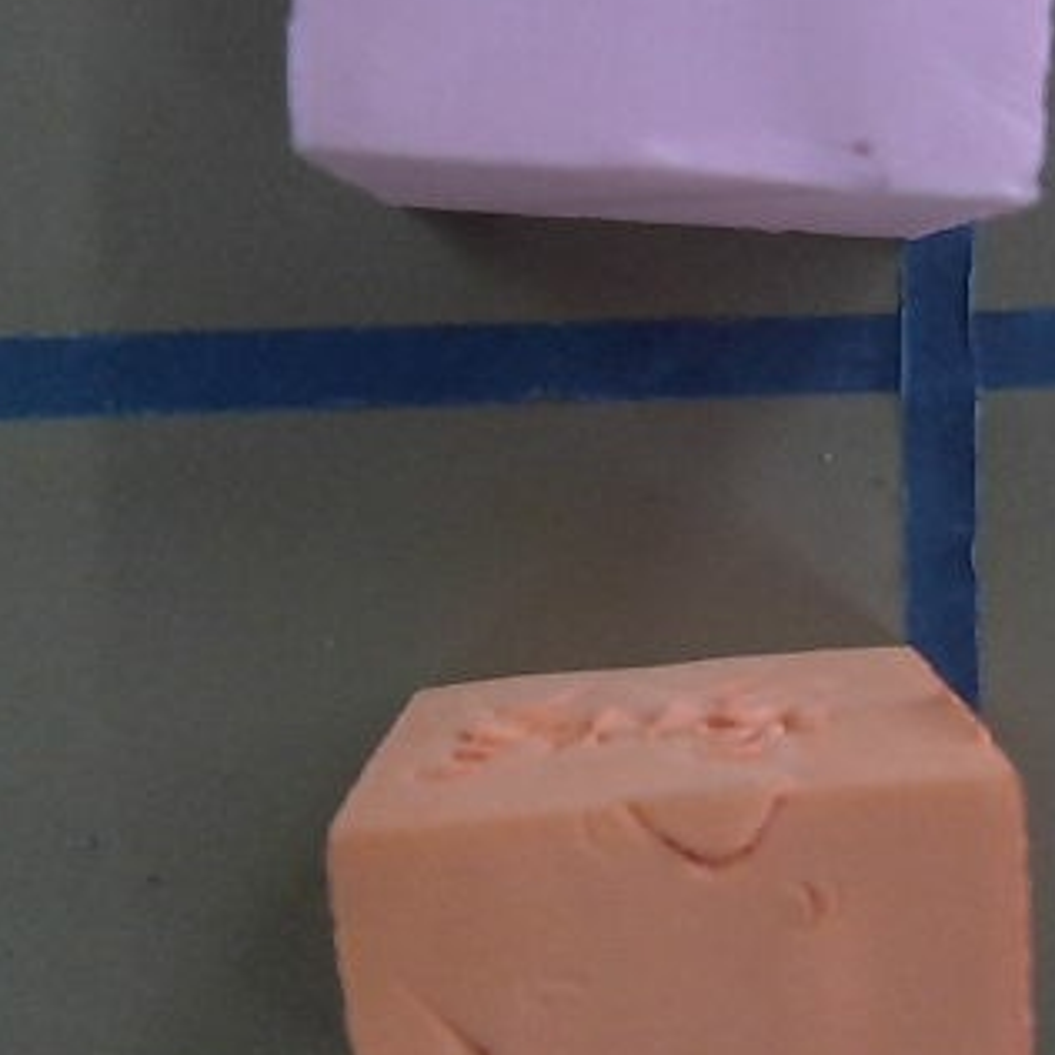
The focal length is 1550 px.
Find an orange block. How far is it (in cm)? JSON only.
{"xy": [682, 926], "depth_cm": 13.7}
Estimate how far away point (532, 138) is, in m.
0.128
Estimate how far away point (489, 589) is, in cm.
19.2
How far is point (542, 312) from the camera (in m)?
0.188
